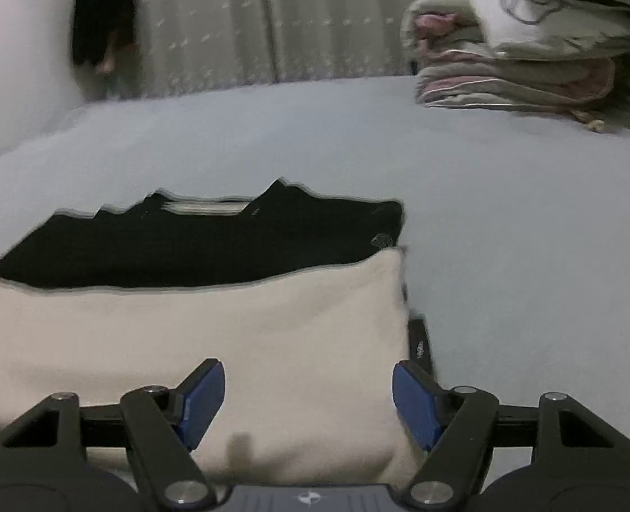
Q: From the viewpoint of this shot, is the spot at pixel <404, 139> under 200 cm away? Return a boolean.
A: True
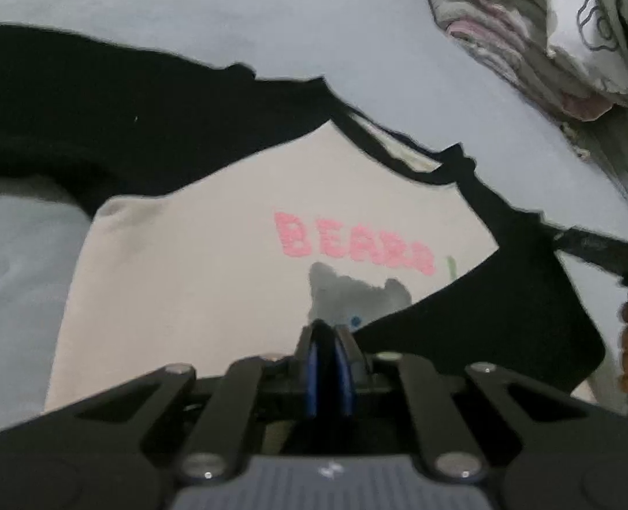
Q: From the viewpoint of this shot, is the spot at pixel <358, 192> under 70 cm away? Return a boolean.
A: True
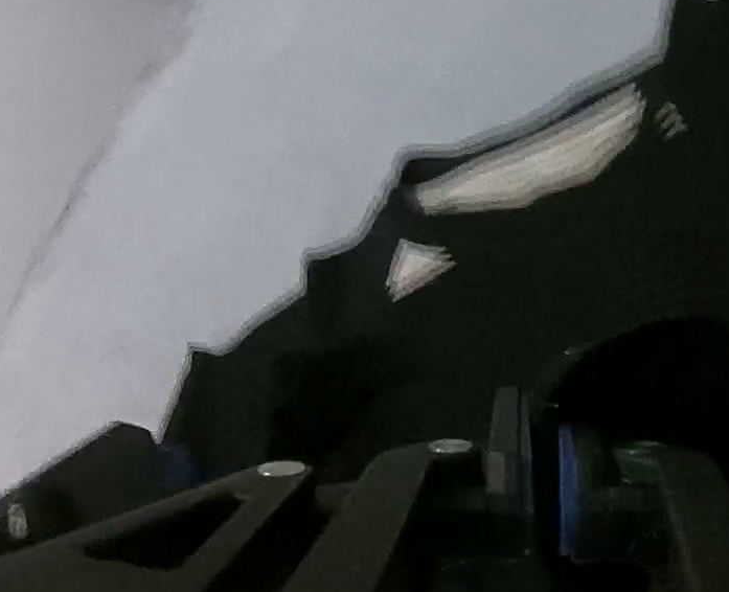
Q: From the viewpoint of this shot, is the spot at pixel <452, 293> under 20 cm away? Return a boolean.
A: False
